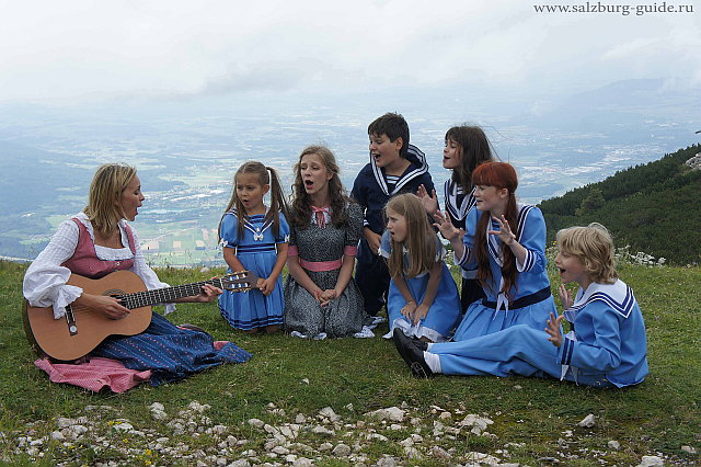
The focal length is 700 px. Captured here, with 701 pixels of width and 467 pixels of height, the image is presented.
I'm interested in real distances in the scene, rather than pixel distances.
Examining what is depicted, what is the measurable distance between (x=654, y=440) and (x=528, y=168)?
5622 centimetres

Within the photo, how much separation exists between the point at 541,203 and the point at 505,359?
1246 inches

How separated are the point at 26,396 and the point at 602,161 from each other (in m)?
75.1

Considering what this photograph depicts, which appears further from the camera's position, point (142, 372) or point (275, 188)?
point (275, 188)

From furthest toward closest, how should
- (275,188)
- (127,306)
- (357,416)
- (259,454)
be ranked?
(275,188) > (127,306) > (357,416) > (259,454)

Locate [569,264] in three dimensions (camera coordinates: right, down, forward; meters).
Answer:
(1.86, 0.27, 5.98)

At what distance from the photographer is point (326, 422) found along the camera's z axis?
17.5 feet

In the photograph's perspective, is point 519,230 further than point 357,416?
Yes

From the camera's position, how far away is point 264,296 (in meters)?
7.82

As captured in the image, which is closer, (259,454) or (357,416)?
(259,454)

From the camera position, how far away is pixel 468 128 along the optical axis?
747cm

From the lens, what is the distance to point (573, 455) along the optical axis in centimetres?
473

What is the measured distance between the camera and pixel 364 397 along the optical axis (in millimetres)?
5891

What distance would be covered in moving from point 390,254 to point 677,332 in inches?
139

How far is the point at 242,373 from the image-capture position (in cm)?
632

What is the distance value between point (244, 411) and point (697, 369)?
422 cm

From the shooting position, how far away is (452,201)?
7.87m

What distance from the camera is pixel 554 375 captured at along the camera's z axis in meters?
6.09

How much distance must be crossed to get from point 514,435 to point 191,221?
42.7m

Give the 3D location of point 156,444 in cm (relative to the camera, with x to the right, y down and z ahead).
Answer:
(-131, 142, 473)

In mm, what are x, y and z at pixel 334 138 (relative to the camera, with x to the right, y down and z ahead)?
(-1495, -8919, 66188)

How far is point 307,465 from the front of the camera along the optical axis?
4.32 meters

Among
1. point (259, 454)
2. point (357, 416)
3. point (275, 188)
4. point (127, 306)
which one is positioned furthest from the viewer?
point (275, 188)
